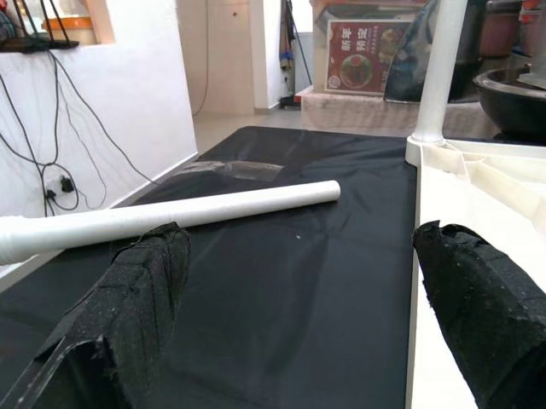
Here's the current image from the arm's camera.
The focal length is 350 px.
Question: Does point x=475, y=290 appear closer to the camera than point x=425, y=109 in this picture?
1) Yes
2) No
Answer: 1

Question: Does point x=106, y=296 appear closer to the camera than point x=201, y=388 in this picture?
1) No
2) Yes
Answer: 2

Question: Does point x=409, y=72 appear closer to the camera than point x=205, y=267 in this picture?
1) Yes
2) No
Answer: 2

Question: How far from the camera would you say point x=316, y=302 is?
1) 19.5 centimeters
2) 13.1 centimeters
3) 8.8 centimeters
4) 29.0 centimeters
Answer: 4

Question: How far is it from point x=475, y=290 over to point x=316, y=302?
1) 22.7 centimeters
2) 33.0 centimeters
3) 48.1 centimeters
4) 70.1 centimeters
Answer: 1

